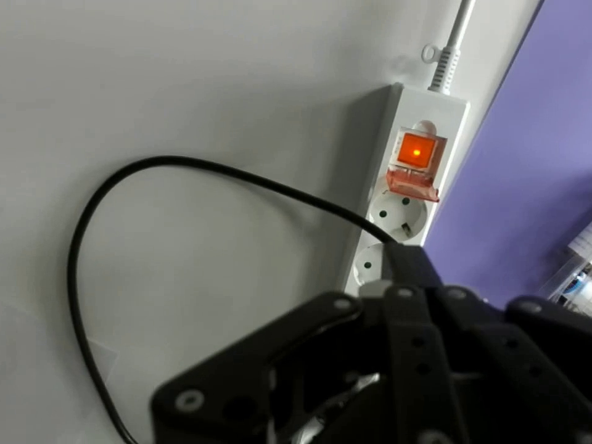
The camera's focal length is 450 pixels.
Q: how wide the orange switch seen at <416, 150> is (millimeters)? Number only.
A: 22
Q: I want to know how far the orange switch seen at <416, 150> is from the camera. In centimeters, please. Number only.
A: 30.0
